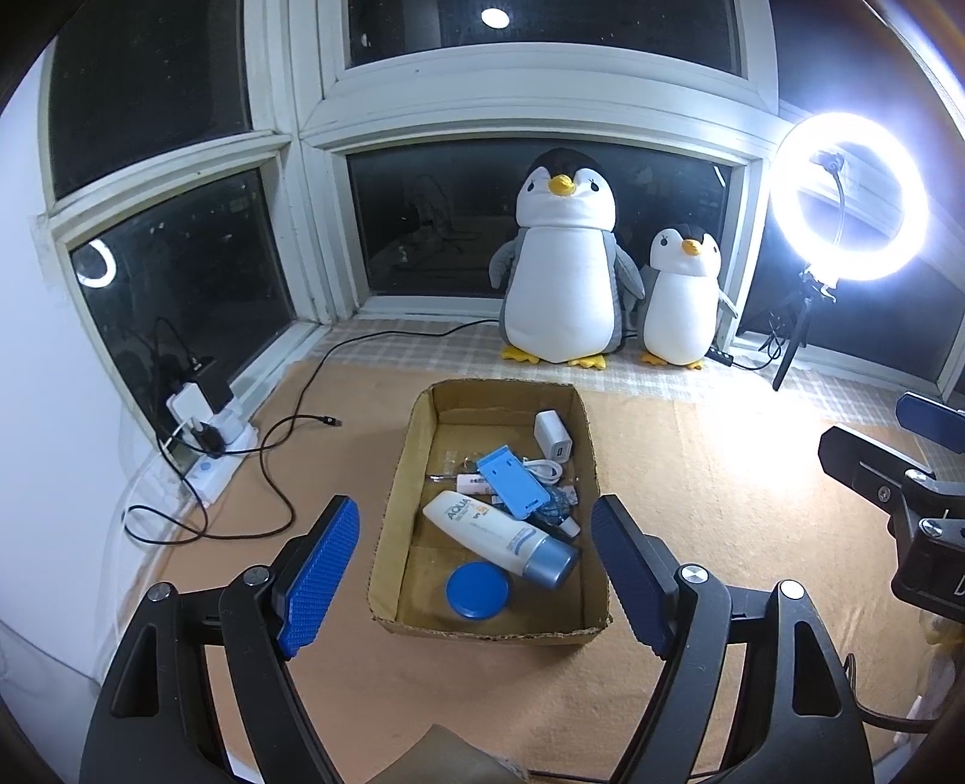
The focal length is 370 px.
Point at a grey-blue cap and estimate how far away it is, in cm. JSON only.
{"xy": [554, 559], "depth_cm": 26.7}
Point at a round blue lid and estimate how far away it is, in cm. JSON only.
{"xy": [477, 589], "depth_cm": 26.8}
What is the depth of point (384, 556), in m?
0.265
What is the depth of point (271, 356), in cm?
56.1
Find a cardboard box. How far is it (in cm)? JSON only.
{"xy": [460, 417], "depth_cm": 43.3}
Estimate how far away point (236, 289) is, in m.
0.484
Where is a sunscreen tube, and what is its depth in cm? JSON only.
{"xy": [514, 546], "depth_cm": 28.2}
